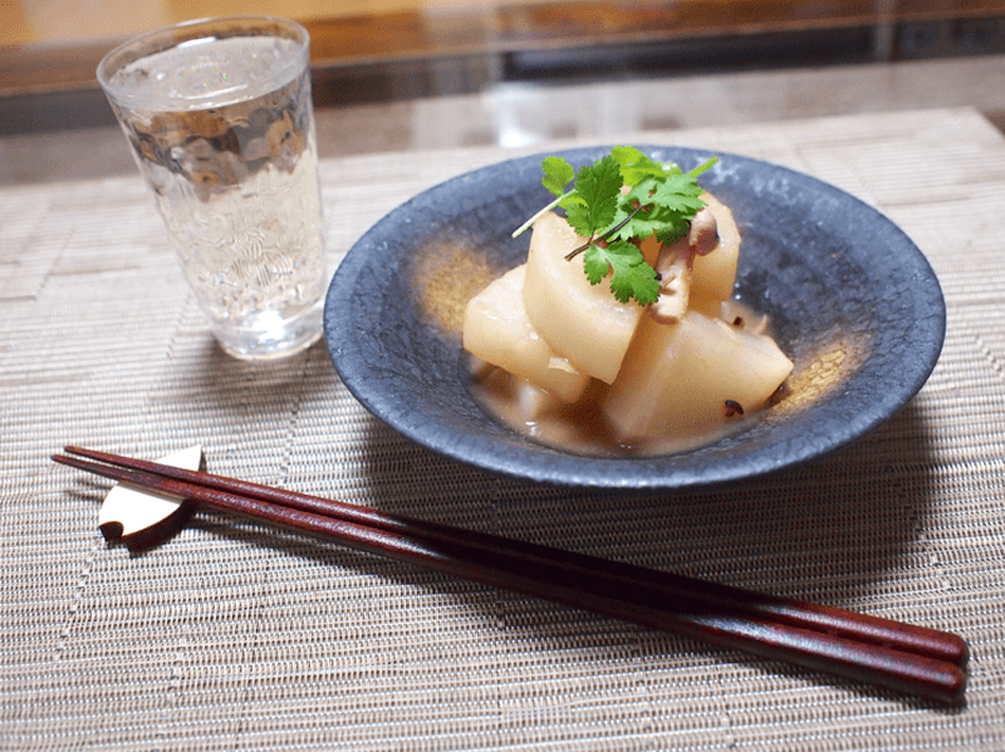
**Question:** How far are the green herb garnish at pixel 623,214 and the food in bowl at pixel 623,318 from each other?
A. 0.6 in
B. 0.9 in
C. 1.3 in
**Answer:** C.

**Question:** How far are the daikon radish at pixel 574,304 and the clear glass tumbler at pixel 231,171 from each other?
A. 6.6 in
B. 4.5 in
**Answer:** B.

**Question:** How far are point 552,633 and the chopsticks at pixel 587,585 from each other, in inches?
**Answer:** 0.6 in

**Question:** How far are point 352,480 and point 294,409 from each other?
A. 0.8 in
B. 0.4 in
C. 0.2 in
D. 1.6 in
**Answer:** D.

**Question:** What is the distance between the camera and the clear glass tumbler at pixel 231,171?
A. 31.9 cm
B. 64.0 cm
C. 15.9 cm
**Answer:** A.

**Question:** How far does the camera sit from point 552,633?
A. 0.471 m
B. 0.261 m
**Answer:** B.

